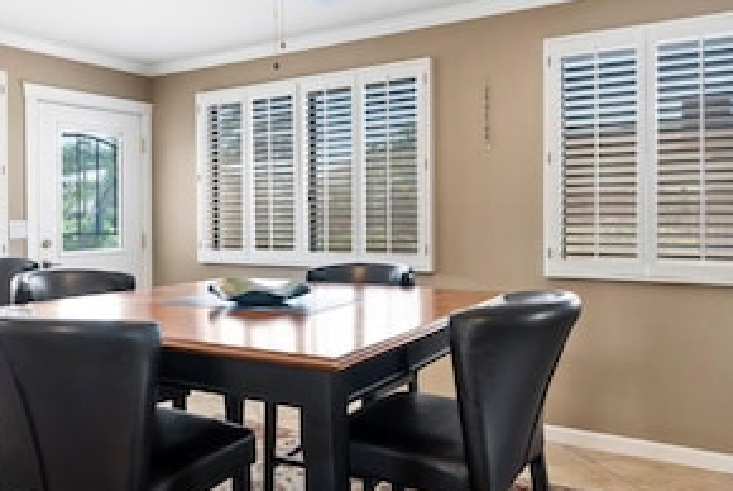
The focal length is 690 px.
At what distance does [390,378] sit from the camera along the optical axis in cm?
173

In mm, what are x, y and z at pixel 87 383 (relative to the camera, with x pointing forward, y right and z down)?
(1420, -591, 290)

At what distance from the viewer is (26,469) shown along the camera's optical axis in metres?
1.56

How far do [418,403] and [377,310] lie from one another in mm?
307

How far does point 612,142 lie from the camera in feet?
11.8

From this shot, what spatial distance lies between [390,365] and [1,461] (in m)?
0.96

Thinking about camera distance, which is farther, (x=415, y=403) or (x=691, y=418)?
(x=691, y=418)

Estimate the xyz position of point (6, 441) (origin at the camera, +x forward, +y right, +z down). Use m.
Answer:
(1.58, -0.85, 0.46)

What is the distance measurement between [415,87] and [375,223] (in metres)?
0.85

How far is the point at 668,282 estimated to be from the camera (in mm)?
3508

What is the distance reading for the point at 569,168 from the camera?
3.71 metres

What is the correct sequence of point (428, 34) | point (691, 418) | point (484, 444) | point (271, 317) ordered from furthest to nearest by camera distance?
point (428, 34), point (691, 418), point (271, 317), point (484, 444)

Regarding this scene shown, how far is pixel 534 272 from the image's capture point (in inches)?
150

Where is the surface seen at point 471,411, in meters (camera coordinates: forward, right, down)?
(1.60, 0.23, 0.37)

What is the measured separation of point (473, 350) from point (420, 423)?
0.45 m

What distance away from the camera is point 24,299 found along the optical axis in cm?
258

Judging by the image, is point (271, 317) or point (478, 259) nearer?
point (271, 317)

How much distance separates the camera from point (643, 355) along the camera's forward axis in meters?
3.59

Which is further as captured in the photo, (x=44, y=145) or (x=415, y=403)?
(x=44, y=145)

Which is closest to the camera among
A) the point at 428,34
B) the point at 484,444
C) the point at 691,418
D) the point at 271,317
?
the point at 484,444

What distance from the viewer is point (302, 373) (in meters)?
1.46

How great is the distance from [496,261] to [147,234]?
2.71m

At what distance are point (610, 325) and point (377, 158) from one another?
5.28ft
